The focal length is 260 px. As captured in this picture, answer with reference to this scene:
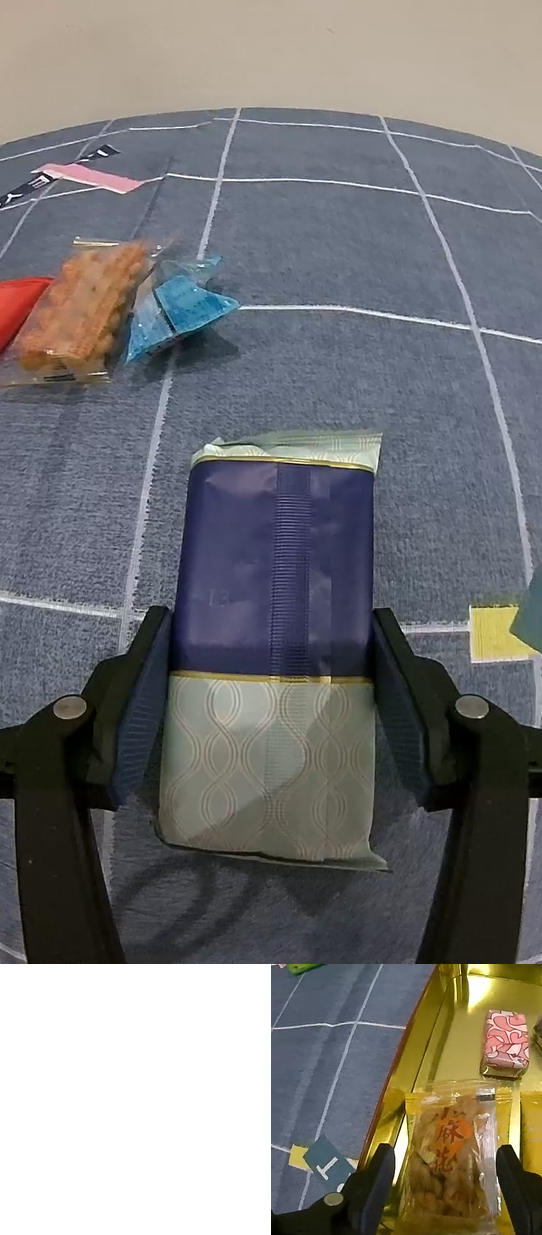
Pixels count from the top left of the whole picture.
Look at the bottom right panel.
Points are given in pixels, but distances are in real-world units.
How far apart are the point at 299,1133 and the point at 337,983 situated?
0.174m

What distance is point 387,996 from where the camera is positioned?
0.786 ft

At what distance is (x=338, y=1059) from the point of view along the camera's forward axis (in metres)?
0.223

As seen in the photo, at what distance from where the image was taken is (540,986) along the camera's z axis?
0.205m

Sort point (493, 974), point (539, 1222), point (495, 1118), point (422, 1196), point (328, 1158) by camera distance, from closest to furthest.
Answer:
point (539, 1222), point (422, 1196), point (495, 1118), point (328, 1158), point (493, 974)

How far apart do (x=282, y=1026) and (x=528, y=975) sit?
269 mm

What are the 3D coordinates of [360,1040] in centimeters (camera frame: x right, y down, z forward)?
(-4.2, -5.2, 22.5)

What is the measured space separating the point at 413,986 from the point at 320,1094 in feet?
0.444

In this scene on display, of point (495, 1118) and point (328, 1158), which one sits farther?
point (328, 1158)

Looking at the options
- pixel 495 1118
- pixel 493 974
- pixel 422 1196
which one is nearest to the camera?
pixel 422 1196

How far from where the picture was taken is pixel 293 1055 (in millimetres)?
242

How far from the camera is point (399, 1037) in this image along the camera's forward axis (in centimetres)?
21.6

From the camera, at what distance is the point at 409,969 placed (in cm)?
25.0

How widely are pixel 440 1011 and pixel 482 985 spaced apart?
2.24 inches

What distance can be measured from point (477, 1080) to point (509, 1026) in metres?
0.047

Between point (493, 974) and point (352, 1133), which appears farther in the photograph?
point (493, 974)

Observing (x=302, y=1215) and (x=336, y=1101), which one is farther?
(x=336, y=1101)

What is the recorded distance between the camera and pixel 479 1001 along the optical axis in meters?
0.213

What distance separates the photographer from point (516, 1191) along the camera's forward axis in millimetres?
81

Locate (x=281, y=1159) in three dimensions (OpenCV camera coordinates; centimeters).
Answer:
(-10.9, 5.2, 19.9)

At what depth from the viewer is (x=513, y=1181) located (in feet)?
0.282

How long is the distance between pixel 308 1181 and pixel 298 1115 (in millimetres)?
58

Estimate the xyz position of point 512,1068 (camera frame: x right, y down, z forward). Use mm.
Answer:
(72, -21, 166)
